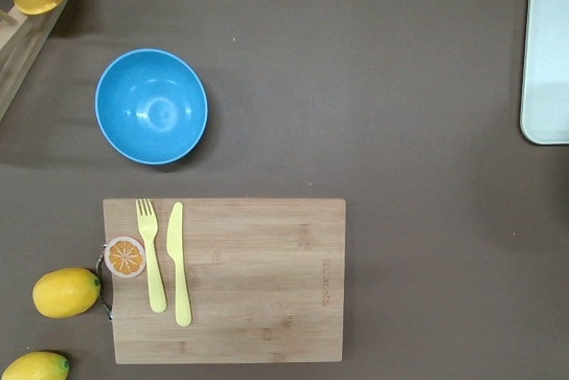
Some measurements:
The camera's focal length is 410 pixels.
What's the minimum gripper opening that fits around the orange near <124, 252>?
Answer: About 0.055 m
